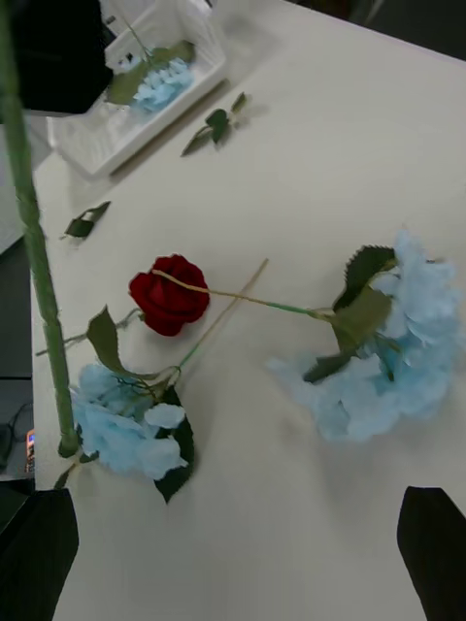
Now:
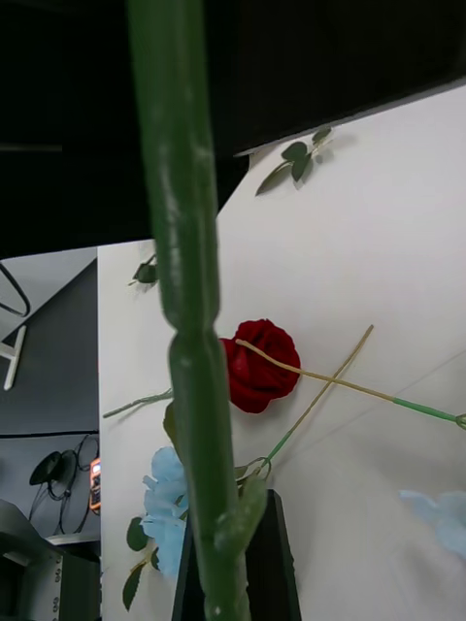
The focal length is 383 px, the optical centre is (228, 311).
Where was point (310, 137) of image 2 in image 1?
[229, 104]
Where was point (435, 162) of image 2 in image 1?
[325, 129]
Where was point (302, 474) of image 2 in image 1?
[206, 378]
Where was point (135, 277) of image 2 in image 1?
[67, 233]
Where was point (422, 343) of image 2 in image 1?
[302, 270]
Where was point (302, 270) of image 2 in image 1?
[216, 219]
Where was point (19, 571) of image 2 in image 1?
out of view
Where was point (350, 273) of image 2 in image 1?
[254, 219]
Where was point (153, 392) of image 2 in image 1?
[83, 331]
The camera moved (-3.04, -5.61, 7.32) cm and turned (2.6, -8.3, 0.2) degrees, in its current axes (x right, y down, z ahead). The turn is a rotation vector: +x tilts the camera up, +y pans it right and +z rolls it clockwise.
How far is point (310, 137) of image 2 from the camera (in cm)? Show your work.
Same point in image 1: (229, 104)
Lens distortion: small
Without the rotation = (229, 104) rotated by (-2.6, 8.3, -0.2) degrees = (284, 124)
Shift in x = 284 - 310 = -26 px
Pixels from centre = 284 - 228 = 56 px
Depth = (focal length * move right - pixels from centre * move ahead) / shift = (383 * (-3.04) - 56 * 7.32) / (-26) = (-1164.32 - 409.92) / (-26) = -1574.24 / (-26) = 60.5 cm
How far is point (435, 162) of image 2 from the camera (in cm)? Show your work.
Same point in image 1: (325, 129)
Lens distortion: small
Without the rotation = (325, 129) rotated by (-2.6, 8.3, -0.2) degrees = (383, 141)
Shift in x = 383 - 435 = -52 px
Pixels from centre = 383 - 228 = 155 px
Depth = (focal length * move right - pixels from centre * move ahead) / shift = (383 * (-3.04) - 155 * 7.32) / (-52) = (-1164.32 - 1134.6) / (-52) = -2298.92 / (-52) = 44.2 cm
